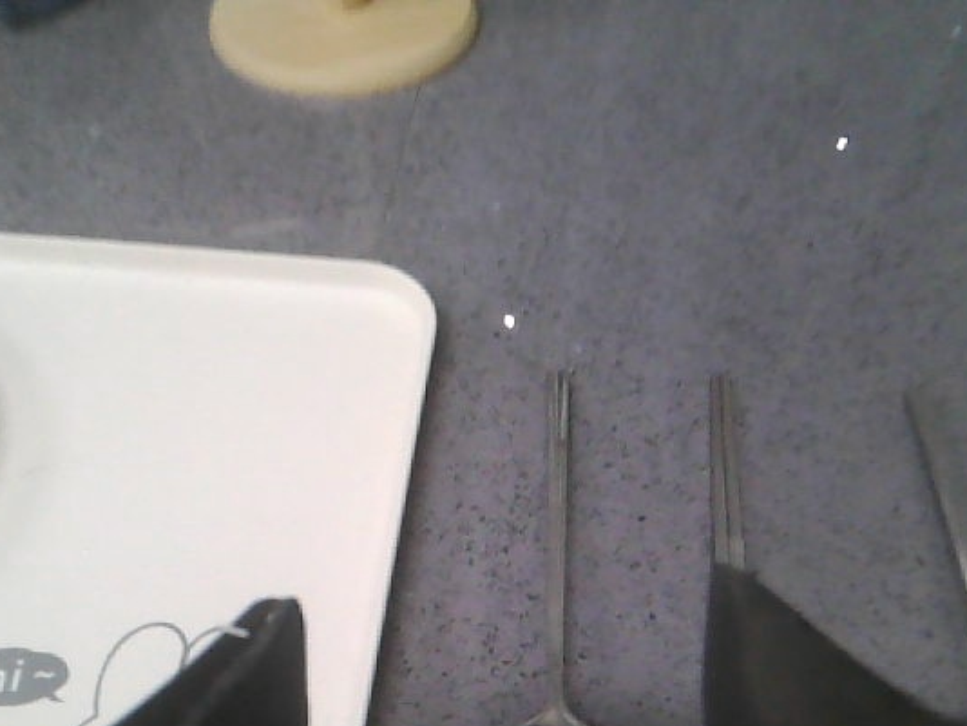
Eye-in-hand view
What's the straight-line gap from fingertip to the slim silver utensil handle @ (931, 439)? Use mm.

From the end effector fingertips to the slim silver utensil handle @ (931, 439) it is 273 mm.

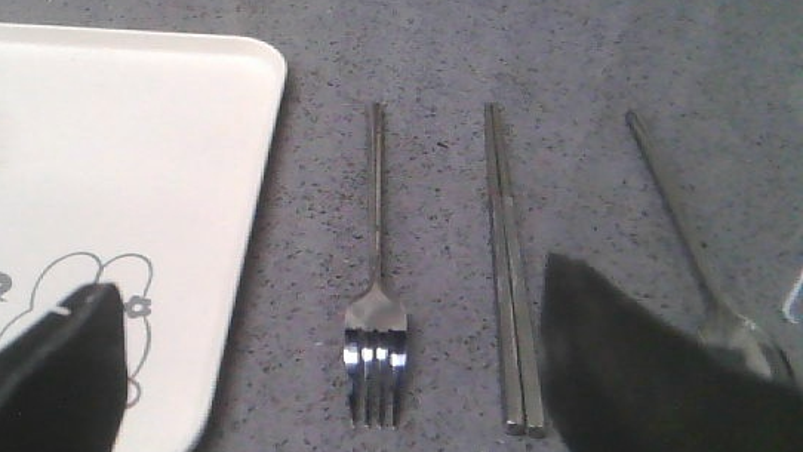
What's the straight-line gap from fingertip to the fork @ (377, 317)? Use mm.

From the end effector fingertips to the fork @ (377, 317) it is 185 mm.

